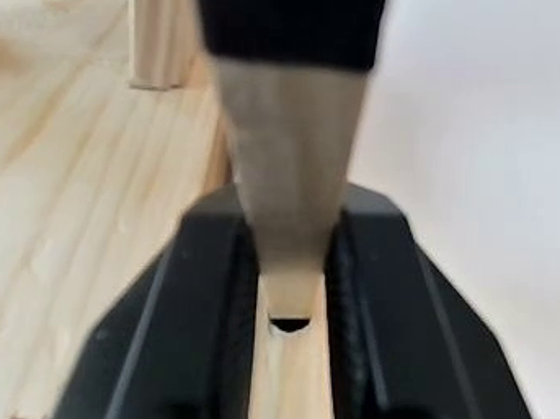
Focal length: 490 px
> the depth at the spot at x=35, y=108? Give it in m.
approx. 0.156 m
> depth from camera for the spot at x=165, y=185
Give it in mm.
approx. 137 mm
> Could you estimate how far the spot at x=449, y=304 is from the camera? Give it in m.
approx. 0.064 m
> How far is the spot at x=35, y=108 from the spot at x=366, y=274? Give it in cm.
approx. 13.3 cm
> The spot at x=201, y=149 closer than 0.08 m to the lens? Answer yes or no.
no
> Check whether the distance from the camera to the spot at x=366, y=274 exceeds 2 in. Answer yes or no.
yes
